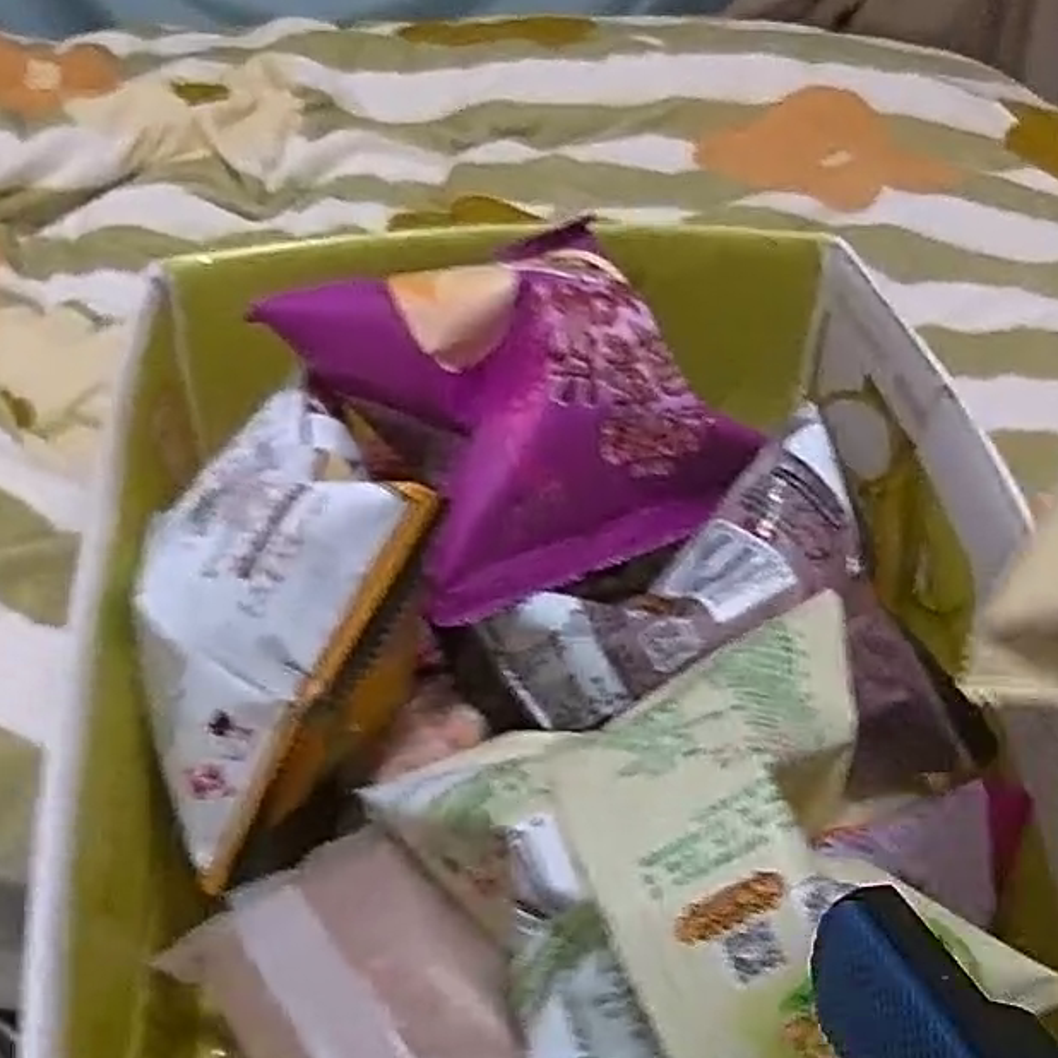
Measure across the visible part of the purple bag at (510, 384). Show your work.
True size ≈ 8.8 cm
Edge pixels: (444, 271), (616, 563)
Apparent size = √((616 − 444)² + (563 − 271)²) = 339 px
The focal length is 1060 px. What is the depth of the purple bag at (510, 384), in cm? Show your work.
Depth = focal length × true size / apparent size = 1060 × 8.8 / 339 = 27.5 cm
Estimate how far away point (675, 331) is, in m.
0.379
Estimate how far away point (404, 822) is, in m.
0.244
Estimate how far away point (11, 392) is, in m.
0.757
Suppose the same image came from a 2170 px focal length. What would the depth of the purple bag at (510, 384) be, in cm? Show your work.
Depth = focal length × true size / apparent size = 2170 × 8.8 / 339 = 56.3 cm
